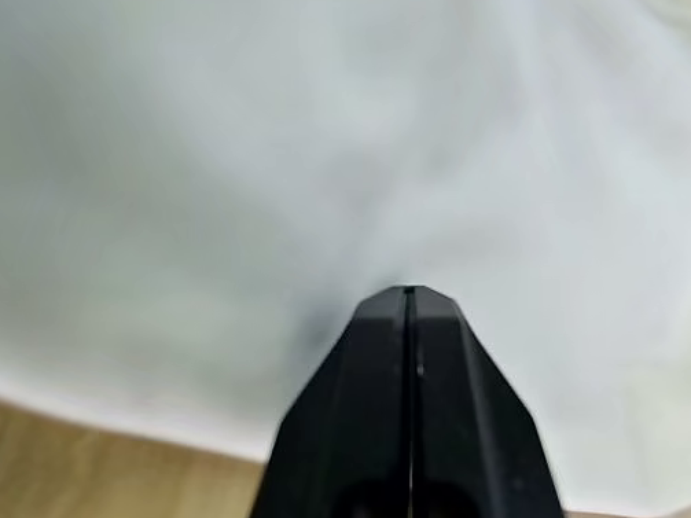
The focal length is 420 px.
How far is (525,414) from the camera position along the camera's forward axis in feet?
0.196

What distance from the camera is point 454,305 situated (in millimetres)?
77

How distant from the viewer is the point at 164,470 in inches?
3.37

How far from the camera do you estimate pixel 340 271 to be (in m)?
0.094

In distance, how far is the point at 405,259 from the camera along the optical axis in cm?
10.1

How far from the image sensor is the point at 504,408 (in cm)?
6.0

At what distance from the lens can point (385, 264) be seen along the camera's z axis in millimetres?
99
